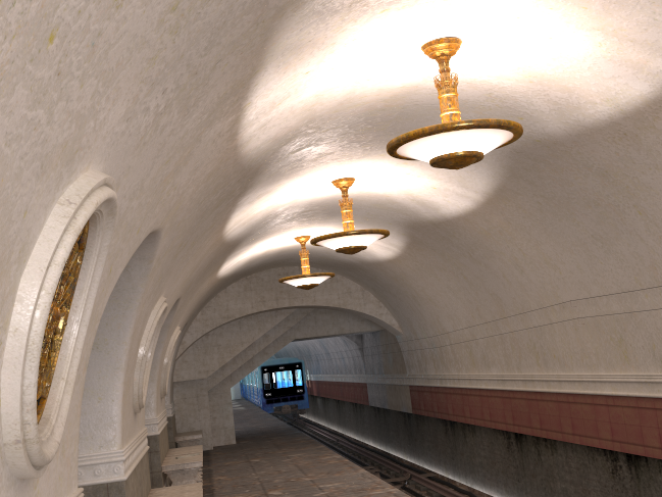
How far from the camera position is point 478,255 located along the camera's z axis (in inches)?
524

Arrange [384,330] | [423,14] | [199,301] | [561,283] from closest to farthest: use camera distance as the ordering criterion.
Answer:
[423,14] → [561,283] → [199,301] → [384,330]

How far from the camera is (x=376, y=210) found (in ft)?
44.6

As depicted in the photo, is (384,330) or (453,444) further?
(384,330)

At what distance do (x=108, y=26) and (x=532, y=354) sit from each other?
11374 millimetres

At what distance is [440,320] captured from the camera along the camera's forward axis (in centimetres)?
1755

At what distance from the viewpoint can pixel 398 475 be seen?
2040 centimetres

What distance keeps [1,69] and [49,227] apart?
1.10 metres

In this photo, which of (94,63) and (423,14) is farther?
(423,14)

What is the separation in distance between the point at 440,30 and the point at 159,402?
989 cm

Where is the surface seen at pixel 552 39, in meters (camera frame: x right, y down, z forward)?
(1.63, -1.54, 6.63)

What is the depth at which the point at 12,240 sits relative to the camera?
9.17 feet

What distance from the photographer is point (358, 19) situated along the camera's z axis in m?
5.68

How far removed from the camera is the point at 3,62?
2135mm

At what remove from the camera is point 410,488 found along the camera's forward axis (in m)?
18.9

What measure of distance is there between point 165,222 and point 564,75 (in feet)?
11.0

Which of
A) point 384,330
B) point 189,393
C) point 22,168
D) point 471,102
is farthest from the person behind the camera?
point 384,330

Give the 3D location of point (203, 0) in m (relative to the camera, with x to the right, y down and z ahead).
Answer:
(-0.51, -0.99, 3.61)

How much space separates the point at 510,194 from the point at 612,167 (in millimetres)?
2166

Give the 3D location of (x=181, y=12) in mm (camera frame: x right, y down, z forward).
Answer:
(-576, -906, 3475)

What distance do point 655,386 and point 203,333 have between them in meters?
12.4

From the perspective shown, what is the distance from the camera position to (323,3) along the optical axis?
5.04 m

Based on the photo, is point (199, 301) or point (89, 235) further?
point (199, 301)
